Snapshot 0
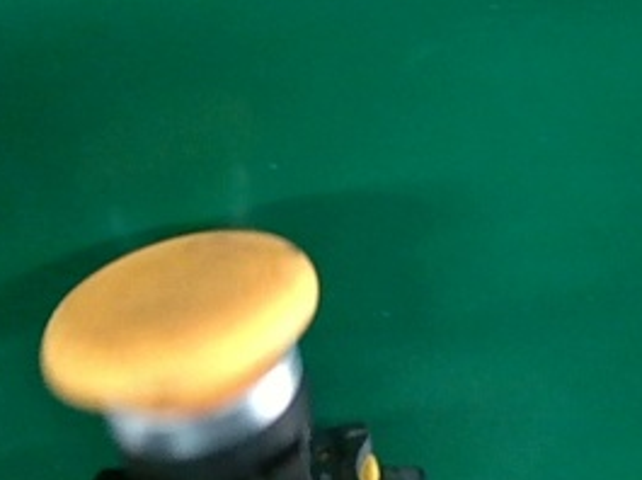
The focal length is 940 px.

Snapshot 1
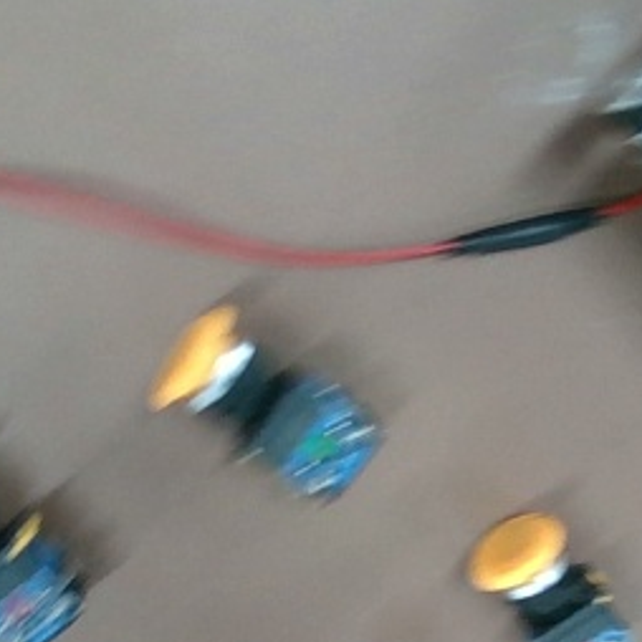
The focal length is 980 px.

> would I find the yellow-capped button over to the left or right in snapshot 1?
right
